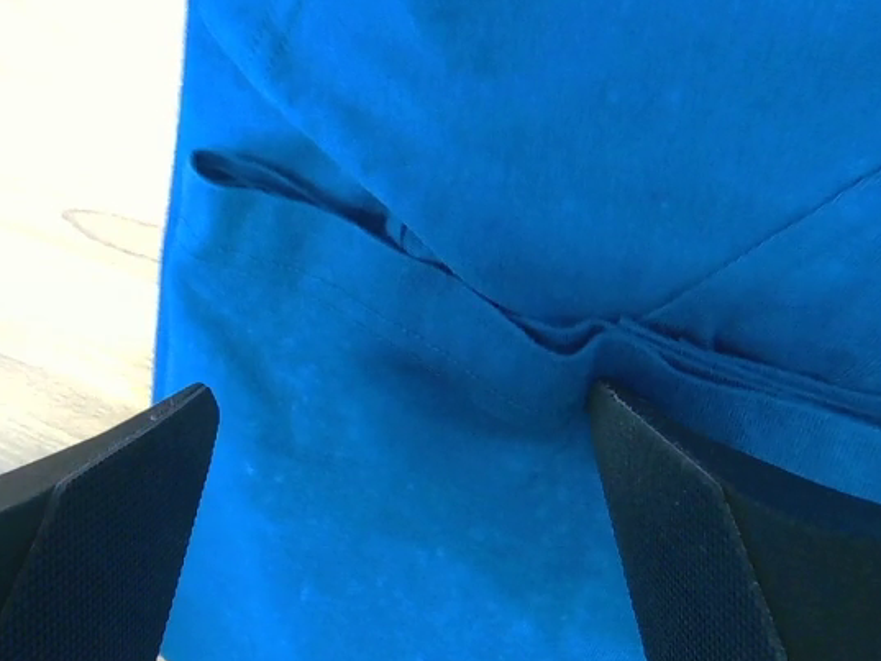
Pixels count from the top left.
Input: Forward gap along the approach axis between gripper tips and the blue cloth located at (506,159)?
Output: roughly 0.04m
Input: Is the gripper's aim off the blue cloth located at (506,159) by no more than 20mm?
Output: nope
